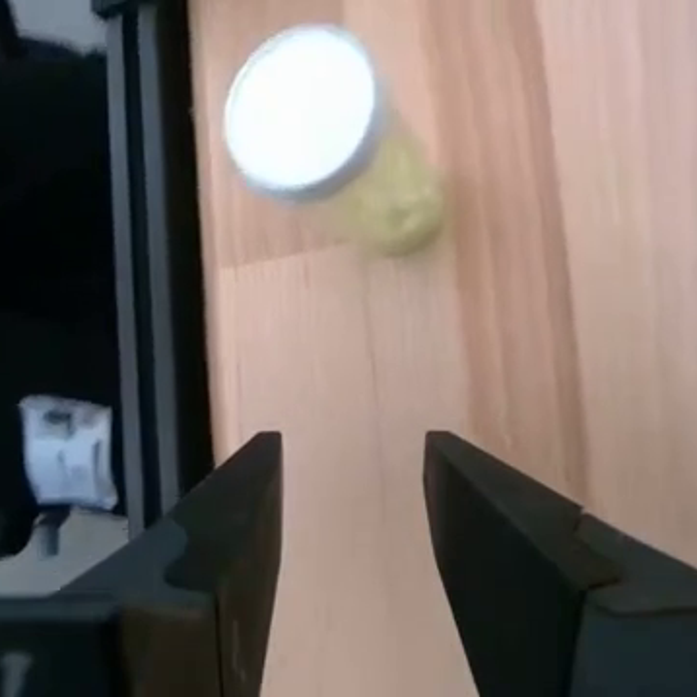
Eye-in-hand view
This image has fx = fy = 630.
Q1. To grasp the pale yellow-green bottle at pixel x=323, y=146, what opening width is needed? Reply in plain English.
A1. The span of the pale yellow-green bottle at pixel x=323, y=146 from edge to edge is 2.5 cm.

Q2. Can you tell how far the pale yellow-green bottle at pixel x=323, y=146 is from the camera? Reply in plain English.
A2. Relative to the camera, the pale yellow-green bottle at pixel x=323, y=146 sits at a depth of 9.7 cm.

